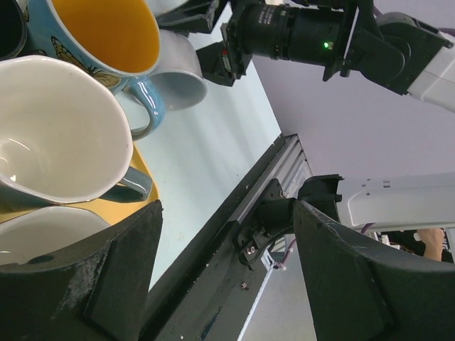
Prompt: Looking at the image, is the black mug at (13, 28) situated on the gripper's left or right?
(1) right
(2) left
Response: (2) left

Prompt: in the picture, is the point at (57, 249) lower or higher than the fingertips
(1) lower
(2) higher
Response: (1) lower

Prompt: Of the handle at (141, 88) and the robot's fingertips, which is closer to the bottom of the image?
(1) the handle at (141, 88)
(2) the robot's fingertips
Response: (2) the robot's fingertips

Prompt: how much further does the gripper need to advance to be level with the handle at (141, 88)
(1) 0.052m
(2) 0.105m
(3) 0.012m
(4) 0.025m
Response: (2) 0.105m

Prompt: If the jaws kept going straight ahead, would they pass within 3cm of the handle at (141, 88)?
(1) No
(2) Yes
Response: (1) No

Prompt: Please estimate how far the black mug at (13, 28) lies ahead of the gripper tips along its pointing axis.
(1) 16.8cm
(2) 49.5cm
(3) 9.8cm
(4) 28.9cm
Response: (3) 9.8cm

